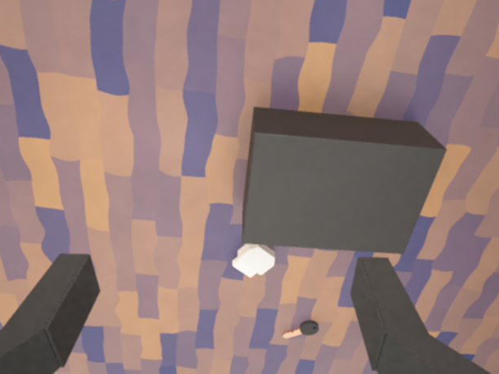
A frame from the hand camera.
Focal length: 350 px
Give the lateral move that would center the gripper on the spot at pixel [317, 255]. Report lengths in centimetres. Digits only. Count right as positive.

6.4

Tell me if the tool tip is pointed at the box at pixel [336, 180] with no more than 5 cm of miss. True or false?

False

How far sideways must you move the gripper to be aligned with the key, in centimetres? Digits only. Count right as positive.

5.8

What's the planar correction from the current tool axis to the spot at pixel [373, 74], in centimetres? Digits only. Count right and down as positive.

(8.7, -3.6)

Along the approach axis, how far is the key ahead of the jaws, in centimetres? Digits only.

13.2

